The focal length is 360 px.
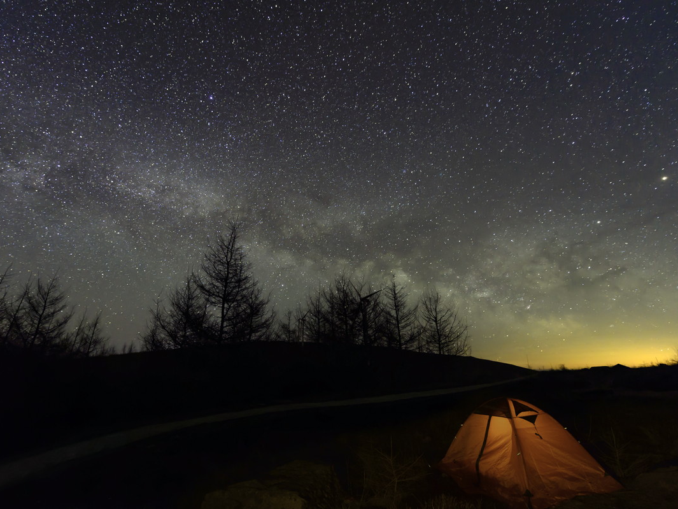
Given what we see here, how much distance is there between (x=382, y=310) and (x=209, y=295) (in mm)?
19629

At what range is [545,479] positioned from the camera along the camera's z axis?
9122mm

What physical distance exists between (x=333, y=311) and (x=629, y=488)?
29.0 meters

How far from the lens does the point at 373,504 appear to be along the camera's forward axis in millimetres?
8452

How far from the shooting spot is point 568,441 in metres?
9.75

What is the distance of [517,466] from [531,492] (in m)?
0.59

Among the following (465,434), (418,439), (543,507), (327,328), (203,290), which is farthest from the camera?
(327,328)

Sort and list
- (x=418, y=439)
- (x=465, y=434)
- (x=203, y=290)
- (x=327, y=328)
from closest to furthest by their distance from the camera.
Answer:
(x=465, y=434) → (x=418, y=439) → (x=203, y=290) → (x=327, y=328)

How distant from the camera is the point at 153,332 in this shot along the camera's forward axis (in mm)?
32201

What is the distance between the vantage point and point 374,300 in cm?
3825

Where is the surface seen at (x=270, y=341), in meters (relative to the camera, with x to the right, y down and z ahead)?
(-6.23, 7.96, 31.71)

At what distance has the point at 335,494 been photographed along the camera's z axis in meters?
8.63

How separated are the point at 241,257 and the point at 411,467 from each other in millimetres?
20459

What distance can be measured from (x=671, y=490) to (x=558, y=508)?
236cm

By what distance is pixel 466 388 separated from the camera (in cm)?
3021

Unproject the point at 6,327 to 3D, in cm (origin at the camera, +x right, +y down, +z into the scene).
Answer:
(-2654, 594, 2724)

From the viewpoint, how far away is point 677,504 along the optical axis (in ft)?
24.4

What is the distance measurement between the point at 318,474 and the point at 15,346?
22298mm

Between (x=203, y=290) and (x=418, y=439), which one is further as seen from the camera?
(x=203, y=290)

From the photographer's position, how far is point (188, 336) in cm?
2519

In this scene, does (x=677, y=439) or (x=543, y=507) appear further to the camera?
(x=677, y=439)

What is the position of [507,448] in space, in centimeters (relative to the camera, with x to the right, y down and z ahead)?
(455, 530, 982)

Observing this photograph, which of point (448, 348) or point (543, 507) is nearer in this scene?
point (543, 507)
